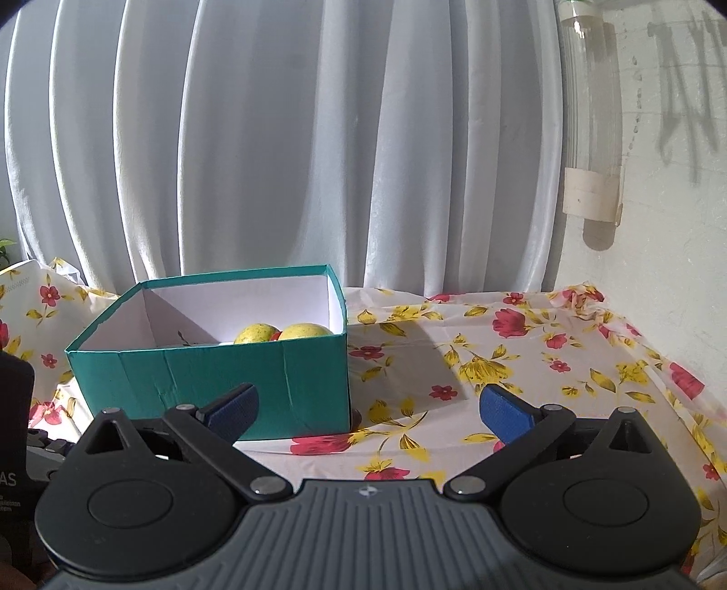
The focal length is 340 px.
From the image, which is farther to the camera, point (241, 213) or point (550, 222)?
point (550, 222)

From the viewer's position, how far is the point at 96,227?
492mm

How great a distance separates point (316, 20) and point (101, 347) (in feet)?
1.926

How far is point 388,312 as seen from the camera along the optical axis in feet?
1.814

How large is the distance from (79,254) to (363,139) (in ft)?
1.957

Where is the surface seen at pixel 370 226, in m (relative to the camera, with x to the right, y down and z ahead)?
(0.003, -0.140, 0.590)

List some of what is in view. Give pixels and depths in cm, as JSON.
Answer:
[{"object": "box", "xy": [218, 377], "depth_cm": 26.2}, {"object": "cloth", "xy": [545, 363], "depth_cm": 41.3}, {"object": "white curtain", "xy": [273, 159], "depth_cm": 51.5}]

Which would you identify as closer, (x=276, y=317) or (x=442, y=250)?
(x=276, y=317)

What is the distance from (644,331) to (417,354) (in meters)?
0.380

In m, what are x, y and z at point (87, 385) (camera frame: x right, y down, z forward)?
(-0.277, 0.078, 0.242)

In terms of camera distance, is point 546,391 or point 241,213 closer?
point 546,391

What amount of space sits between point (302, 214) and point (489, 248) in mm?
369

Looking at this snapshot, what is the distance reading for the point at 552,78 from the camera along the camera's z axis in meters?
0.471

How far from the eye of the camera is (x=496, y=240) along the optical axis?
0.641m

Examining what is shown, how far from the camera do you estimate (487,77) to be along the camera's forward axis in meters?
0.471

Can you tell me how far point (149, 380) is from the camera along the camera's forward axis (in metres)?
0.250

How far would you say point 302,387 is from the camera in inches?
11.12

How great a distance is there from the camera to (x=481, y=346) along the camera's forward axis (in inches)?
18.21
